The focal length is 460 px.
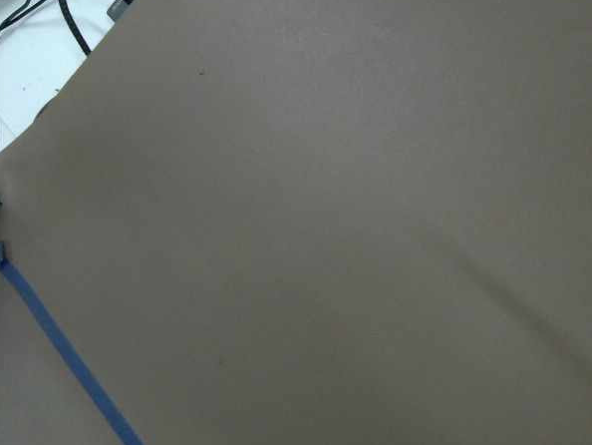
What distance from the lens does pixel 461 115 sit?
244 millimetres

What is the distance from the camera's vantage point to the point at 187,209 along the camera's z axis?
0.283m

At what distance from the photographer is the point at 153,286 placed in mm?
282

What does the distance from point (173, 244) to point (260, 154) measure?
3.02 inches

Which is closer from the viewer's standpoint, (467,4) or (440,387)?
(440,387)

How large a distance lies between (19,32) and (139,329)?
386mm

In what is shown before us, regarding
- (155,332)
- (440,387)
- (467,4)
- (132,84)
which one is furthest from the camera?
(132,84)

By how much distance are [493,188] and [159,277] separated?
197 mm

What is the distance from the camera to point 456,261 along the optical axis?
0.768ft

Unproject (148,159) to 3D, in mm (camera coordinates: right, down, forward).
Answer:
(-94, -40, 295)

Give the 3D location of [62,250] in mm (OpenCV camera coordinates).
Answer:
(-154, 19, 305)

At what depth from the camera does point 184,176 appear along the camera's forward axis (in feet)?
0.939

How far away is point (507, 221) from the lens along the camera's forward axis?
230 mm

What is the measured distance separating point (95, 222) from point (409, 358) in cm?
21.1

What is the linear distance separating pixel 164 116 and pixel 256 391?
17.8 cm

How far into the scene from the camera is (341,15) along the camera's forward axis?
0.271 m

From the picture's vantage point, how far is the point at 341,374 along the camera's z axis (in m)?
0.243

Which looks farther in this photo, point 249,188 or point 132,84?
point 132,84

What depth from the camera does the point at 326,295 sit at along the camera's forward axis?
251 mm

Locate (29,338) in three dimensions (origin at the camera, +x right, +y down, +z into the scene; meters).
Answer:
(-0.175, 0.076, 0.303)

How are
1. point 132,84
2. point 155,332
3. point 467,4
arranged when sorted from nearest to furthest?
point 467,4, point 155,332, point 132,84

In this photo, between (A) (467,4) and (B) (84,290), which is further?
(B) (84,290)

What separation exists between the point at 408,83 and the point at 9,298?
292 mm
